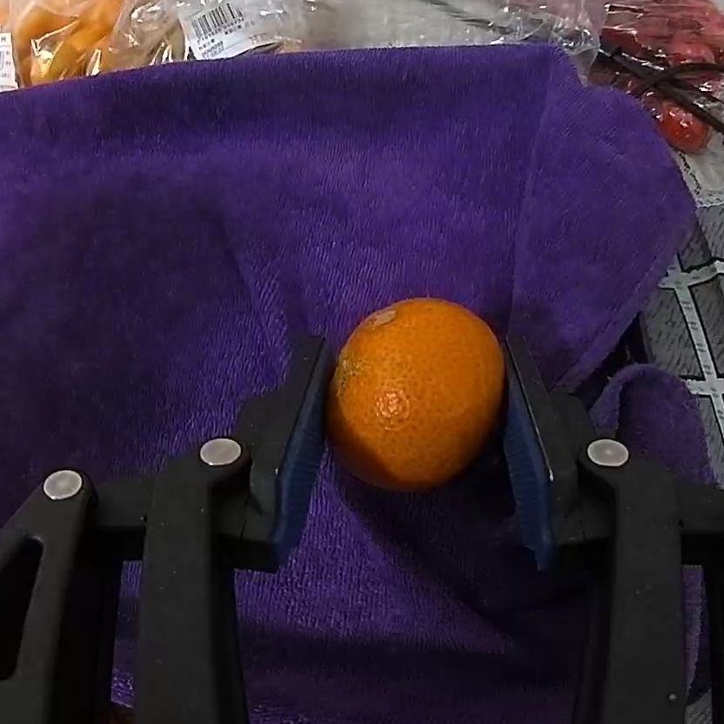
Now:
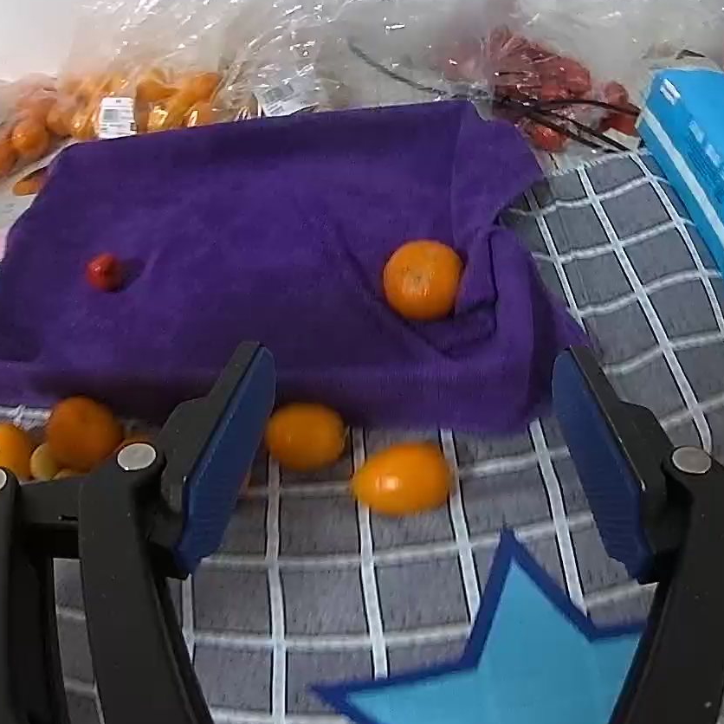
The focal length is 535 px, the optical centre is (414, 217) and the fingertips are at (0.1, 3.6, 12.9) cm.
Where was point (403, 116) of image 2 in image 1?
[434, 68]
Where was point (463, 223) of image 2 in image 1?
[552, 314]
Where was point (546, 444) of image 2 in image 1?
out of view
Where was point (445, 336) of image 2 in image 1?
[500, 589]
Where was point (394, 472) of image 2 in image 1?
out of view
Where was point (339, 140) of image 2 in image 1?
[316, 107]
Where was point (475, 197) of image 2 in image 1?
[581, 261]
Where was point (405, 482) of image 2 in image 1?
out of view
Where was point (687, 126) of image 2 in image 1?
out of view
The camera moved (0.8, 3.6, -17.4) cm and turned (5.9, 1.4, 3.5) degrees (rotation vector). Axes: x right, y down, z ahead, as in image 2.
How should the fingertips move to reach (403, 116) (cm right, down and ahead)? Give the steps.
Same point in image 1: (434, 68)
Lens distortion: too large to triangulate
Estimated depth ≈ 36.8 cm
Right of the camera = (x − centre x) × depth / focal length = (403 − 414) × 36.8 / 535 = -0.8 cm
Down from the camera = (y − centre y) × depth / focal length = (116 − 217) × 36.8 / 535 = -6.9 cm
From the fingertips = (right, down, depth) − fingertips = (-0.8, -6.9, 36.8) − (0.1, 3.6, 12.9) = (-0.9, -10.5, 23.9) cm
Between the fingers? no
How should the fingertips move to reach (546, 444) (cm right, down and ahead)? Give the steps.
Same point in image 1: out of view, so can't triangulate
Estimated depth ≈ 22.9 cm
Right of the camera ≈ 6.2 cm
Down from the camera ≈ 10.6 cm
From the fingertips = (right, down, depth) − fingertips = (6.2, 10.6, 22.9) − (0.1, 3.6, 12.9) = (6.1, 7.0, 10.0) cm
Between the fingers? no
